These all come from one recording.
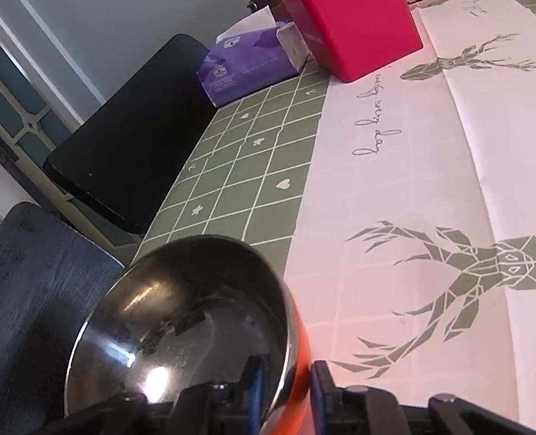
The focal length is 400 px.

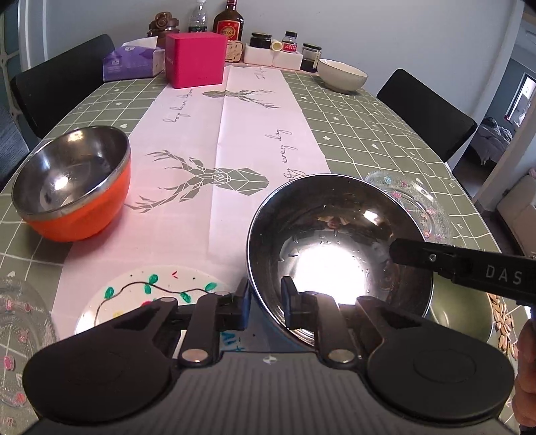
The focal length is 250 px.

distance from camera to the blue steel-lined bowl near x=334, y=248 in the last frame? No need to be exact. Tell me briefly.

Roughly 20 centimeters.

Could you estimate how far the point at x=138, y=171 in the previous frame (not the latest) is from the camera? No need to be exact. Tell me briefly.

51 centimeters or so.

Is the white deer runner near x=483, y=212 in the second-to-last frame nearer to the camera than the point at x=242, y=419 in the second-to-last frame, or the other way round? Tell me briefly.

The point at x=242, y=419 in the second-to-last frame, it seems.

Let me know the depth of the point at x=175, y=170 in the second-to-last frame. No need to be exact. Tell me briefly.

Close to 54 centimeters.

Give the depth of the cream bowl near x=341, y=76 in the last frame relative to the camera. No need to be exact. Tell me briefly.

Maybe 56 centimeters.

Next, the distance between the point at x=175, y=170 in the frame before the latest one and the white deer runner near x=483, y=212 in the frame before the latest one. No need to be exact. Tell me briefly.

That's roughly 42 centimeters.

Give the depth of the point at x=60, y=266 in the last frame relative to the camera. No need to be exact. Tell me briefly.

It's roughly 17 centimeters from the lens.

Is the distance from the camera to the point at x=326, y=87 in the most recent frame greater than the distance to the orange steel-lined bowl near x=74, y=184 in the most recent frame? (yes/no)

Yes

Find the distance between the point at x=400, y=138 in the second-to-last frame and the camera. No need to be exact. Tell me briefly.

It's 32 centimeters away.

